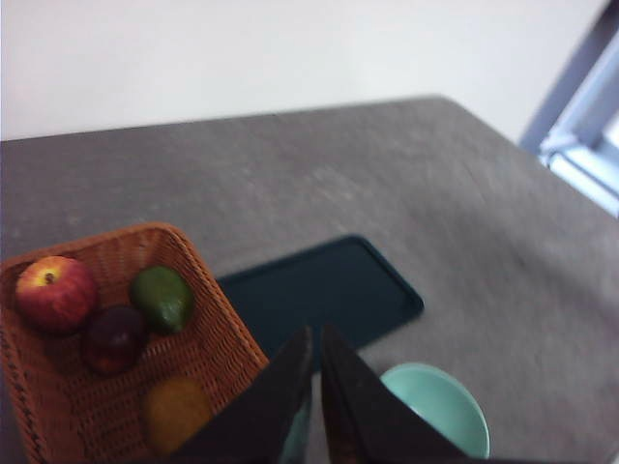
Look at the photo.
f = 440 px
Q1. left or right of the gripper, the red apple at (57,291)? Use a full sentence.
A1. In this image, the red apple at (57,291) sits on the gripper's left.

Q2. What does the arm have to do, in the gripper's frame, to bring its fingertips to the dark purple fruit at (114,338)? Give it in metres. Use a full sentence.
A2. Using the gripper's own axes, the move from the fingertips to the dark purple fruit at (114,338) is 0.185 metres left, 0.161 metres down and 0.238 metres forward.

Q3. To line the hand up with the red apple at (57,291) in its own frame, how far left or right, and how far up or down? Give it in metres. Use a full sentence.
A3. The sideways and vertical offset from the gripper's axis to the red apple at (57,291) is 0.242 metres left and 0.124 metres down.

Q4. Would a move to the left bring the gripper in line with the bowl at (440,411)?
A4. no

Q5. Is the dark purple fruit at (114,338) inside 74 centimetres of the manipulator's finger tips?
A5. yes

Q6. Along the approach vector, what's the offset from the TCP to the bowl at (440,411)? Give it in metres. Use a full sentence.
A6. In the pointing direction, the distance still to close between the jaws and the bowl at (440,411) is 0.272 metres.

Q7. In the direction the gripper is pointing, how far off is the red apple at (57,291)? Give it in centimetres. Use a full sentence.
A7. Along the gripper's pointing direction, the red apple at (57,291) lies ahead of the fingertips by 26.0 centimetres.

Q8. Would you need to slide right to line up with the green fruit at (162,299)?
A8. no

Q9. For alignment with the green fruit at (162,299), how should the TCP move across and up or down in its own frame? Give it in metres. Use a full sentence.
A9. The sideways and vertical offset from the gripper's axis to the green fruit at (162,299) is 0.158 metres left and 0.150 metres down.

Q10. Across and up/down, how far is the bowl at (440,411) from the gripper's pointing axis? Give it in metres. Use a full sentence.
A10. In the tool frame, pointing the fingers straight at the bowl at (440,411) calls for a shift of 0.132 metres right and 0.275 metres down.

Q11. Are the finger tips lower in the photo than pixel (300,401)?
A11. No.

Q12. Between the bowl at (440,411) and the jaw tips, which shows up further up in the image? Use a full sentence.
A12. The jaw tips are further up in the image.

